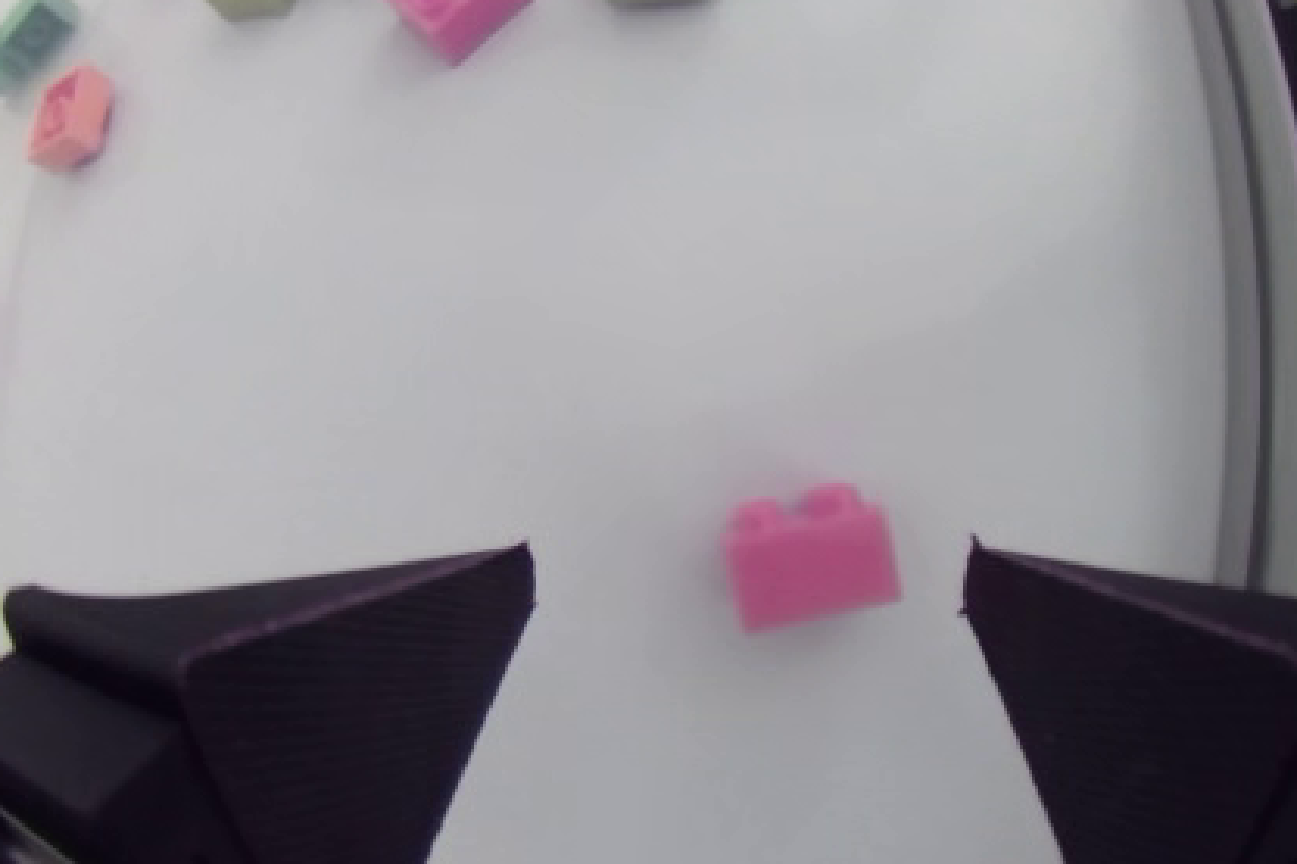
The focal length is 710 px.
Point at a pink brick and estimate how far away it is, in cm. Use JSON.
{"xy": [815, 553], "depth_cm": 13.0}
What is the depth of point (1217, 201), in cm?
17.3
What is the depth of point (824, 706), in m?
0.158
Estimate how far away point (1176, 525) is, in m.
0.163
